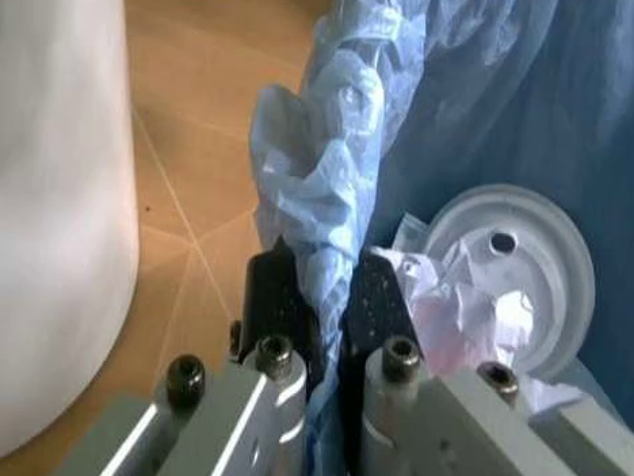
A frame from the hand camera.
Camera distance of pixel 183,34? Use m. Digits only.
0.667
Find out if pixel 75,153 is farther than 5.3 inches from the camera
Yes.
